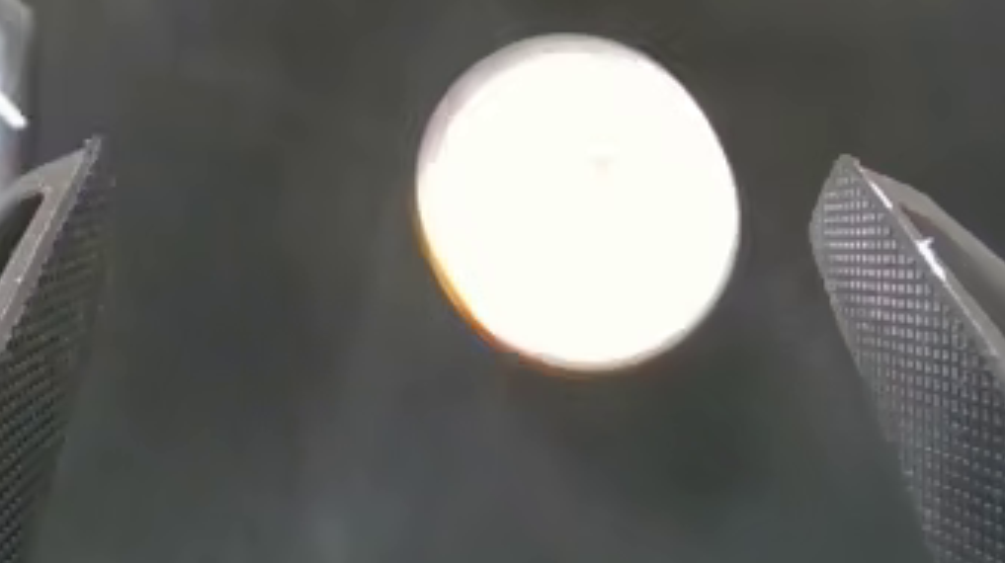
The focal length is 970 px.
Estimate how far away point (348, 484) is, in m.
0.278
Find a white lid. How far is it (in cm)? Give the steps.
Location: (573, 188)
Edges: (436, 273), (712, 135)
Apparent size = √((712 − 436)² + (273 − 135)²) = 309 px
Physical size ≈ 6.0 cm
Depth = focal length × physical size ÷ apparent size = 970 × 6.0 ÷ 309 = 18.8 cm
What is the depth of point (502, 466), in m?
0.271
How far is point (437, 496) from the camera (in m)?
0.274
